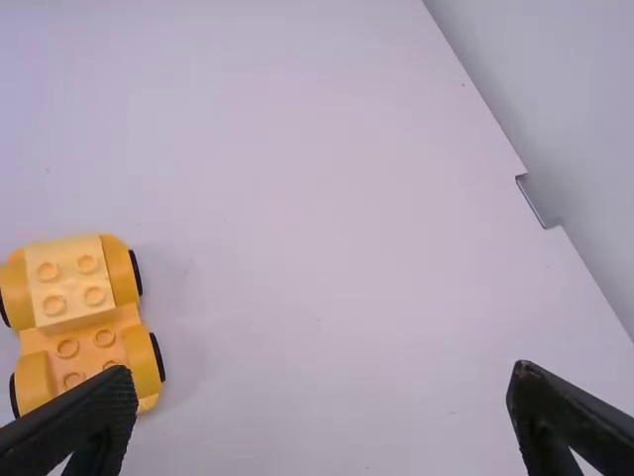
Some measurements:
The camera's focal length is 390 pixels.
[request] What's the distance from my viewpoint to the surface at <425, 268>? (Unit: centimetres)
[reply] Approximately 31.3 cm.
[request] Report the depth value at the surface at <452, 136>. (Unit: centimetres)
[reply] Approximately 39.9 cm.
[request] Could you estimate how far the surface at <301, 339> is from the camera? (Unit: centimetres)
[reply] About 25.0 cm.
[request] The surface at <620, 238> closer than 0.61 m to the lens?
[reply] Yep
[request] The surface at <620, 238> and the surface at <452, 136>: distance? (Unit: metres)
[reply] Estimated: 0.197 m.
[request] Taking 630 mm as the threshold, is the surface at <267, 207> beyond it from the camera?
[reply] Nope
